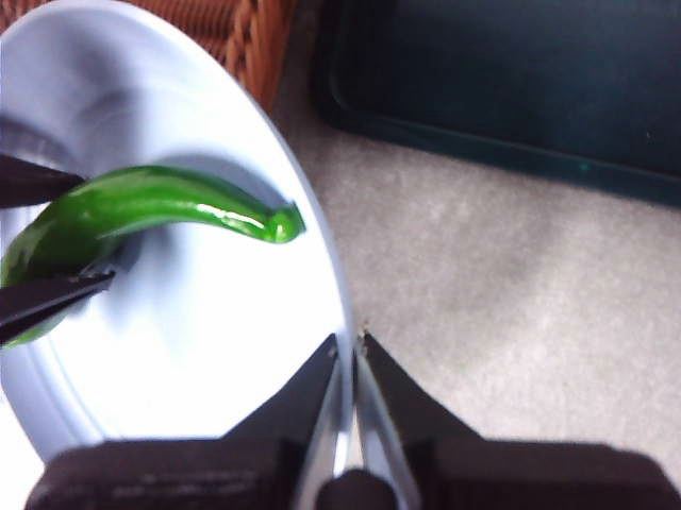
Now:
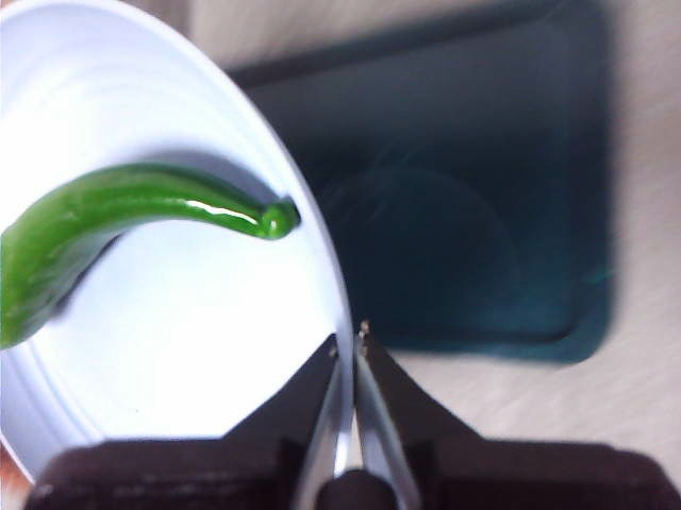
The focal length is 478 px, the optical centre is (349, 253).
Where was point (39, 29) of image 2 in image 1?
out of view
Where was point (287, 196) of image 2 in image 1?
moved
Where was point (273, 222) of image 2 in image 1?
moved
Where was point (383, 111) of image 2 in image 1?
out of view
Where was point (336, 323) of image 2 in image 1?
moved
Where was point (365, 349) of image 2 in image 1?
on the gripper
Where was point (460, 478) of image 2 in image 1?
on the gripper
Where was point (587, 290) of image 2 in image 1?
out of view
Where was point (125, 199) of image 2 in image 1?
moved
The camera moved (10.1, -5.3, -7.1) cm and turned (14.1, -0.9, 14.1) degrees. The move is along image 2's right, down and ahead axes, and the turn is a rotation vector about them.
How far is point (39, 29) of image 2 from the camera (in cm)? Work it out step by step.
In image 1: out of view, so can't triangulate
Depth ≈ 15.0 cm
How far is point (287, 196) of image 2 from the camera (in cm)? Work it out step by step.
In image 1: it moved, so can't triangulate
Depth ≈ 14.1 cm
